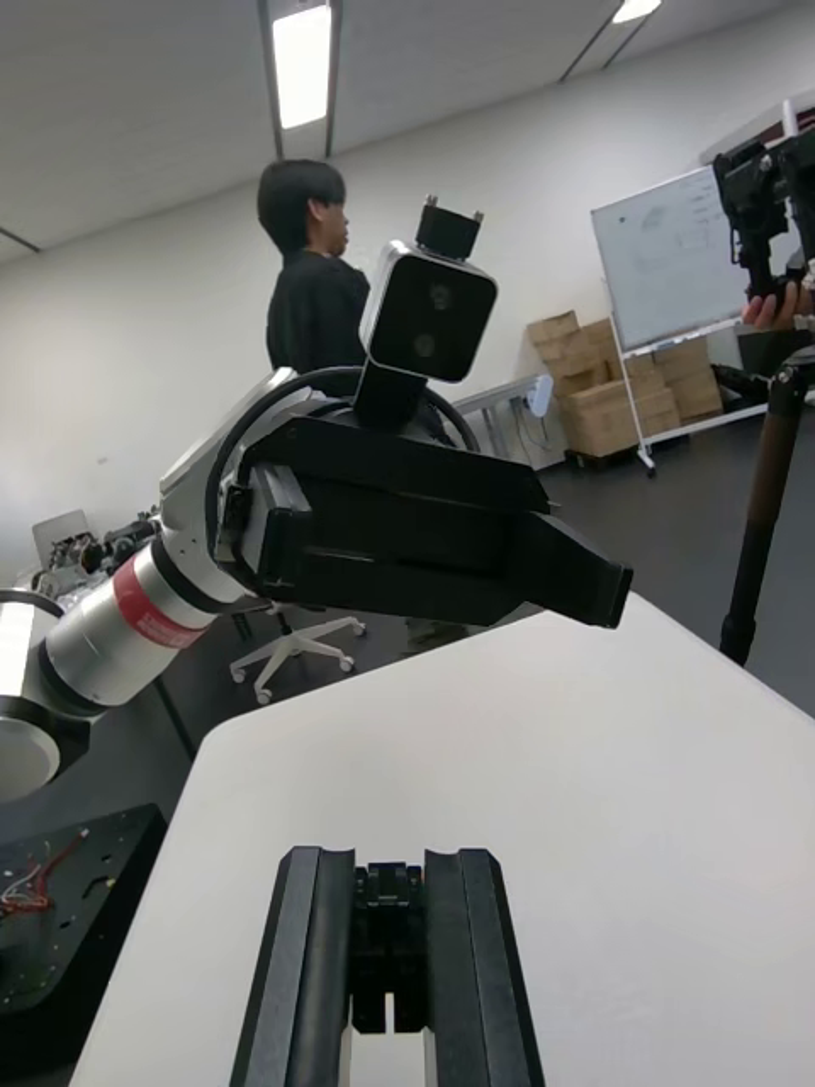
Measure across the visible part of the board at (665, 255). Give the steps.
Real span: about 94.6 cm
Endpoints: (645, 192), (691, 332)
Span in pixels = sqrt((691 - 645)^2 + (332 - 192)^2) = 147 px
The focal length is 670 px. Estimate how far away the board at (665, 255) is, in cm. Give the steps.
Distance from the camera = focal length * real span / span in pixels = 670 * 94.6 / 147 = 431.2 cm
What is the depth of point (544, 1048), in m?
0.434
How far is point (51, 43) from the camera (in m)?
2.745
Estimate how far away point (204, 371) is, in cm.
488.9
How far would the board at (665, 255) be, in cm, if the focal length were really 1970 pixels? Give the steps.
Distance from the camera = focal length * real span / span in pixels = 1970 * 94.6 / 147 = 1267.8 cm
